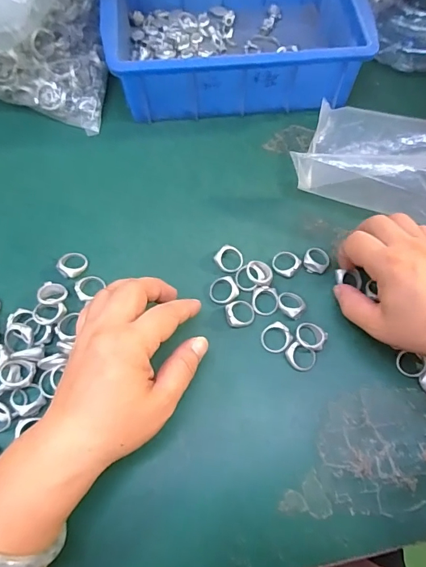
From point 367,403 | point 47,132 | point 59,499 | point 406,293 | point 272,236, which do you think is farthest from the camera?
point 47,132

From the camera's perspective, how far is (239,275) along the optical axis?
1.144 ft

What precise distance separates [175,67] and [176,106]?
45 mm

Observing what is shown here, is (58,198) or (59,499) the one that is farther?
(58,198)

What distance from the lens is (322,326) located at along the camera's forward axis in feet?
1.082

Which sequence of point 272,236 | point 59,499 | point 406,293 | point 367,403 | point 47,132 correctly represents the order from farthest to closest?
point 47,132
point 272,236
point 367,403
point 406,293
point 59,499

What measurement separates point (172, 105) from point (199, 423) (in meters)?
0.291

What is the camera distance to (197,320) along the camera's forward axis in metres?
0.334

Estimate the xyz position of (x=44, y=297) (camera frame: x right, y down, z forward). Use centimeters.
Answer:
(-13.5, 1.1, 33.6)

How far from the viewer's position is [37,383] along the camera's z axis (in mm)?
315

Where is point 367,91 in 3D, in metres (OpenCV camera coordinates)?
(0.164, -0.202, 0.425)

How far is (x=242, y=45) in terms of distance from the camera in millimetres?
448

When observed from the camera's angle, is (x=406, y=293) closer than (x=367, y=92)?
Yes

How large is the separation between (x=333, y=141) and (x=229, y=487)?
31.3 cm

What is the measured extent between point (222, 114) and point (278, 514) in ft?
1.174

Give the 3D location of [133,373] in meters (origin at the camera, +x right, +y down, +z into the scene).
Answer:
(-0.047, 0.054, 0.246)

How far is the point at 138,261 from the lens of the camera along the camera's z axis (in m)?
0.357

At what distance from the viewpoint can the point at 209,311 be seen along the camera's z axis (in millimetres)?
338

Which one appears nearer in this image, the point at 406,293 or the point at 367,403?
the point at 406,293

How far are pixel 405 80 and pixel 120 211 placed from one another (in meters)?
0.332

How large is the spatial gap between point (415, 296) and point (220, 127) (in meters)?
0.258

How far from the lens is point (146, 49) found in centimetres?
43.8

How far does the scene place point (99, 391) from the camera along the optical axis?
239mm
